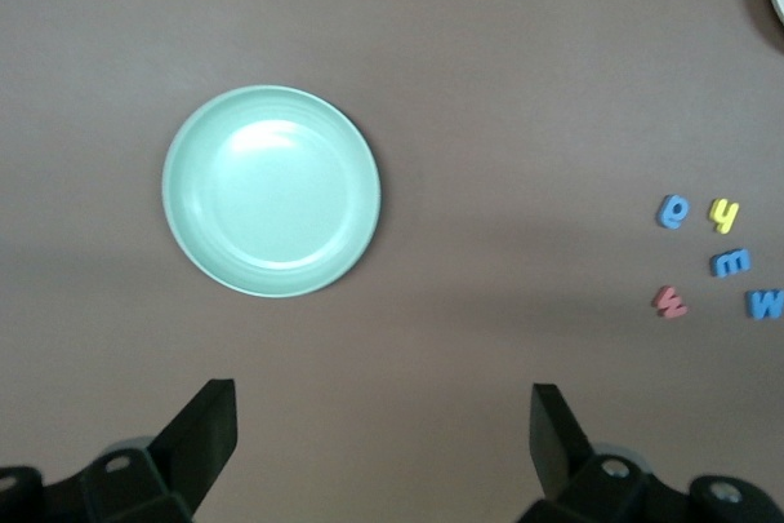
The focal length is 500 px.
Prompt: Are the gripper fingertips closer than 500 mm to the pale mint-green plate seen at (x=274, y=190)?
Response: yes

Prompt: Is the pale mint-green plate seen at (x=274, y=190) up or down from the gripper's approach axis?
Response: up

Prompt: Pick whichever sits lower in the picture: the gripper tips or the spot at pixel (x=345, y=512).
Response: the spot at pixel (x=345, y=512)

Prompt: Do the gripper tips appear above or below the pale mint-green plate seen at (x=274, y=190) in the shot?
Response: below

